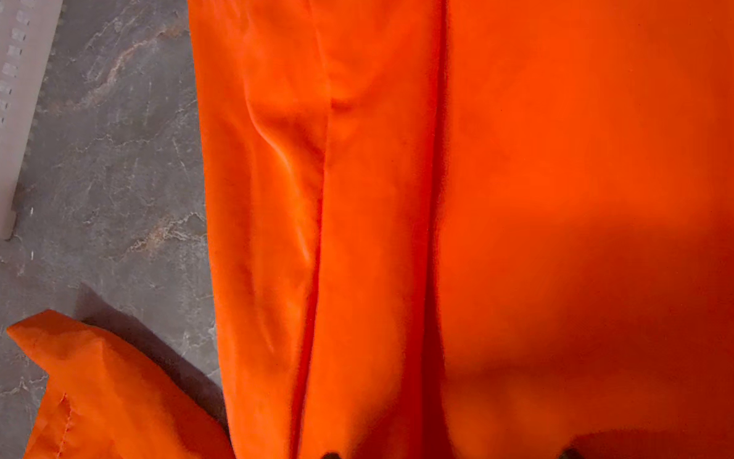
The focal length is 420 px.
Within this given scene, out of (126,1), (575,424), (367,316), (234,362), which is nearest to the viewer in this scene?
(575,424)

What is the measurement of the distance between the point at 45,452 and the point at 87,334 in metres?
0.08

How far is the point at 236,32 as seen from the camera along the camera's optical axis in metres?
0.15

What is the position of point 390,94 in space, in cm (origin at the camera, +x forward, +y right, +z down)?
(11.6, 0.7, -3.5)

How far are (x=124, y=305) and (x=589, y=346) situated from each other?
219mm

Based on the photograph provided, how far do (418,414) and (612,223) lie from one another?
2.59 inches

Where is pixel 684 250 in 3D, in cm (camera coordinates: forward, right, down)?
(7.5, 6.6, 0.4)

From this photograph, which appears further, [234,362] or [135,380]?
[135,380]

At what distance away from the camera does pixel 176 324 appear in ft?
0.65

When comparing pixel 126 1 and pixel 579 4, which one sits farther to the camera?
pixel 126 1

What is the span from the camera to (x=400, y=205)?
0.11m

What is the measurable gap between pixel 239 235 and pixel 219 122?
0.146 feet

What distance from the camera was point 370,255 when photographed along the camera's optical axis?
0.11m

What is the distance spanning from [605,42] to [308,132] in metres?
0.08

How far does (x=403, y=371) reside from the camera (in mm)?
106

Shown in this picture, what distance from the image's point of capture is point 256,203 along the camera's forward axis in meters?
0.15

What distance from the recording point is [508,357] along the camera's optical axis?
0.315 feet

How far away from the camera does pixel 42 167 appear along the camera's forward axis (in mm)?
320

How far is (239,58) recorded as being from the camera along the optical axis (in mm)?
151

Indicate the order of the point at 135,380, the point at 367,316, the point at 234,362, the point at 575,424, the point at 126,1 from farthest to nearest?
1. the point at 126,1
2. the point at 135,380
3. the point at 234,362
4. the point at 367,316
5. the point at 575,424

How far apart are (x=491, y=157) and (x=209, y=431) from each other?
137mm

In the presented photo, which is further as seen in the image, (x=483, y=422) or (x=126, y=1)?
(x=126, y=1)

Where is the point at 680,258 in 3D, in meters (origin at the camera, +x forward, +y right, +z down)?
(0.076, 0.065, 0.006)
